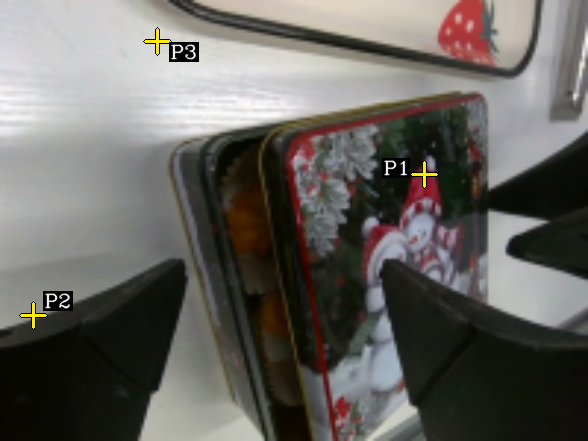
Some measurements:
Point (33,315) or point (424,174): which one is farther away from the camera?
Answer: point (424,174)
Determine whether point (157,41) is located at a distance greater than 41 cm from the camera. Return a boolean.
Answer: False
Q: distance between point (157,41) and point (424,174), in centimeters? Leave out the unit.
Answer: 14.5
